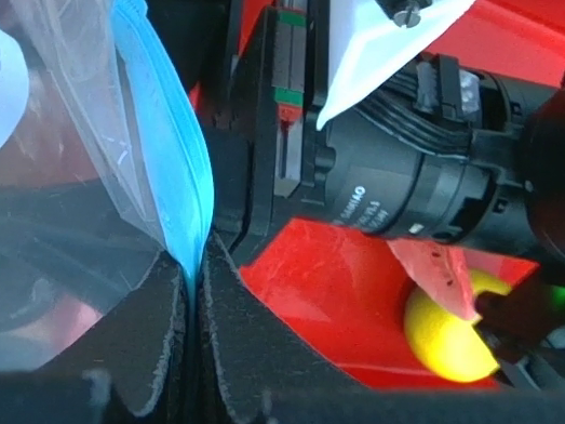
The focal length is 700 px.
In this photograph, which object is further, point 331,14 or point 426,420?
point 331,14

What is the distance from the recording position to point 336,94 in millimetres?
172

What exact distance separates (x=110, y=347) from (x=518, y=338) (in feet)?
0.524

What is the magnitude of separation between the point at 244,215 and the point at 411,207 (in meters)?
0.059

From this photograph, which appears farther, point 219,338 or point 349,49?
point 349,49

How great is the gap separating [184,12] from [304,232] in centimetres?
23.2

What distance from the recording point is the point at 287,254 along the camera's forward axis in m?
0.437

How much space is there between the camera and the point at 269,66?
0.555 feet

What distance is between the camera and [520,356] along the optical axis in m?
0.212

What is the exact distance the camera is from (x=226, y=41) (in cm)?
22.0

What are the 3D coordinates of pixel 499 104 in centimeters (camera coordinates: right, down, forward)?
(6.2, -3.1, 20.8)

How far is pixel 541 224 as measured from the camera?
0.195 metres

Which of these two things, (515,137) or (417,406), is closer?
(417,406)

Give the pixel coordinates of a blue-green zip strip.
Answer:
[166, 147]

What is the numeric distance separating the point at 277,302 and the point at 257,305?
345mm

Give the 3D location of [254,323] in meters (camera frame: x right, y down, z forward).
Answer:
(-0.004, 0.015, 0.096)

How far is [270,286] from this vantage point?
1.443ft

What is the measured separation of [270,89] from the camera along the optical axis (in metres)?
0.169
